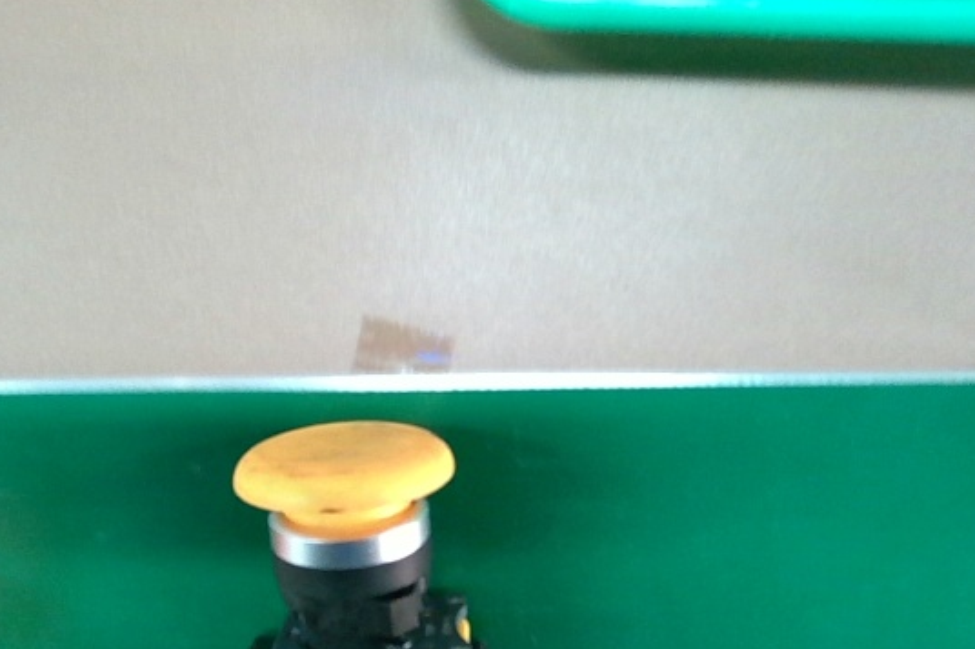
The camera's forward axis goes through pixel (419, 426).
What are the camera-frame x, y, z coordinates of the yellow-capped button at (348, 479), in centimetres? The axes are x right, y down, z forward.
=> (-1.2, 0.9, 12.2)
